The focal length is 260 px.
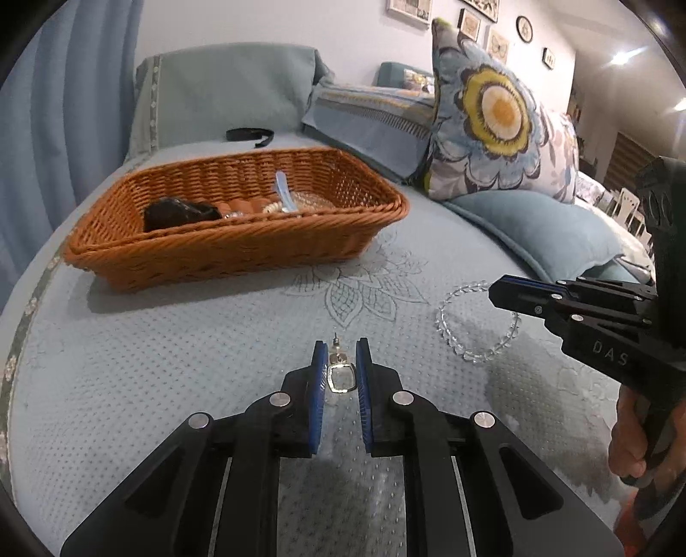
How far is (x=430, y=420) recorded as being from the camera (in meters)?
0.066

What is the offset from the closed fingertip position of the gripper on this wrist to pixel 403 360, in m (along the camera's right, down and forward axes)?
(0.039, 0.015, 0.033)

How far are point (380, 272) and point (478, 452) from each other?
18.8cm

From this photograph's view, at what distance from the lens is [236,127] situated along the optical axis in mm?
846

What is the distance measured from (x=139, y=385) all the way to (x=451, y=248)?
1.098 ft

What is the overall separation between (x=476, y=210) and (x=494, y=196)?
0.047 m

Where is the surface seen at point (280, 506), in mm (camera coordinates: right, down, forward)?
(-29, 104, 88)

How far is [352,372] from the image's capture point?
11.2 cm

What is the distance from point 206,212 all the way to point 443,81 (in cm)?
44.8

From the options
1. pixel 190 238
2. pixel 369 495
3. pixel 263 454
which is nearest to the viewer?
pixel 263 454

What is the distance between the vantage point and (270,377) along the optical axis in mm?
142

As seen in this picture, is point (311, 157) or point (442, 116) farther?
point (442, 116)

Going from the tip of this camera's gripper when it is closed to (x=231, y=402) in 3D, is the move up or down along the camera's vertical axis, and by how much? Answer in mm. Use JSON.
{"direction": "down", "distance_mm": 31}

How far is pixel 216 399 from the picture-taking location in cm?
12.5

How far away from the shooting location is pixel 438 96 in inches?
14.37

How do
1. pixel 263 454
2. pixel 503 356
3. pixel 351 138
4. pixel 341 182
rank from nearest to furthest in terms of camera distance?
1. pixel 263 454
2. pixel 503 356
3. pixel 341 182
4. pixel 351 138

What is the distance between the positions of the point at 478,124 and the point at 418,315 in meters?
0.381

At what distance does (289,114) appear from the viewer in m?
0.907

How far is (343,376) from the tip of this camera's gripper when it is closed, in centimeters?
1.9

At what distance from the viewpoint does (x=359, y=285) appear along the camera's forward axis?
0.215m

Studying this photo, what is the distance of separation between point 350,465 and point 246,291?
14.1 cm

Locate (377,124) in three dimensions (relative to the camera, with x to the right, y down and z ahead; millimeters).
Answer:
(86, -403, 574)

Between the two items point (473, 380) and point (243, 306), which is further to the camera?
point (243, 306)

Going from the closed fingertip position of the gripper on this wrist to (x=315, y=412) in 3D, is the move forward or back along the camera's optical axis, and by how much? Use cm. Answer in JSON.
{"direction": "back", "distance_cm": 5.3}

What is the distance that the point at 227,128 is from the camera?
0.832 metres

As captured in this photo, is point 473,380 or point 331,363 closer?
point 331,363

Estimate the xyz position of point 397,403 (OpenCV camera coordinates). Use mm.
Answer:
(17, 37, 75)
